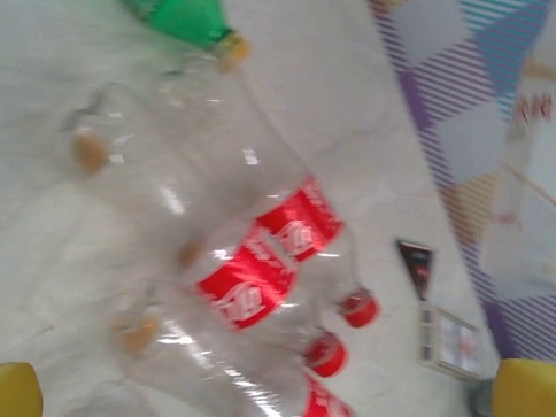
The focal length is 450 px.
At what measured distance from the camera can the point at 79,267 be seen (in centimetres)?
26.1

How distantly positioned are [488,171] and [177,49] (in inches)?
17.73

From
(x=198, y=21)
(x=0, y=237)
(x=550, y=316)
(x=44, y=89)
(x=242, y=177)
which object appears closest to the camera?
(x=0, y=237)

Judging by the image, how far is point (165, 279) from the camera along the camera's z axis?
0.295 meters

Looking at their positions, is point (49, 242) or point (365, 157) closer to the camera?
point (49, 242)

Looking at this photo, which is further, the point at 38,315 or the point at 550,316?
the point at 550,316

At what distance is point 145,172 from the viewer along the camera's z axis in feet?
1.005

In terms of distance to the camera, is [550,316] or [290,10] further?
[550,316]

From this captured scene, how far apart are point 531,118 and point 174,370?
25.6 centimetres

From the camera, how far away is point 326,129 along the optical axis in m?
0.455

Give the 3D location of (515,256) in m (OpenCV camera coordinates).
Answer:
(0.137, 0.028, 0.263)

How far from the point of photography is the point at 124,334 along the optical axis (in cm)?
26.7

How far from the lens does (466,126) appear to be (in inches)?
24.34

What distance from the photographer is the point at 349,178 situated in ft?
1.506

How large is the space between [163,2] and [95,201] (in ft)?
0.471

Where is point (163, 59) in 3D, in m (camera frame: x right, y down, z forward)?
(-0.088, -0.114, 0.342)

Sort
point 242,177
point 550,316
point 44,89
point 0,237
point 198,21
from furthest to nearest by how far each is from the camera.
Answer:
point 550,316, point 242,177, point 198,21, point 44,89, point 0,237

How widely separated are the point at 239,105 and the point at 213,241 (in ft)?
0.501

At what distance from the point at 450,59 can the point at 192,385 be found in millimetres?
542

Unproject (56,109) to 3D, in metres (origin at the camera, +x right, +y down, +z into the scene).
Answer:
(-0.138, -0.062, 0.276)

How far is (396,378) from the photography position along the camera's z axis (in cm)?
42.4

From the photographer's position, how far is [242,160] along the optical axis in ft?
1.211

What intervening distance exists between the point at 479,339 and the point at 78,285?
44.3 cm
